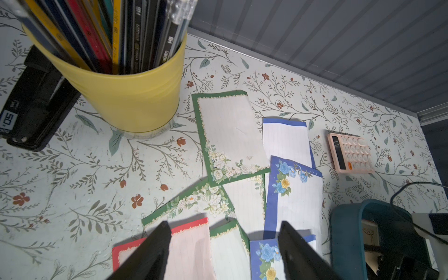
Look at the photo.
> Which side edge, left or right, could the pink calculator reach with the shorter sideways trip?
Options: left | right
right
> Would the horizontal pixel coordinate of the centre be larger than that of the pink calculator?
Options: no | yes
no
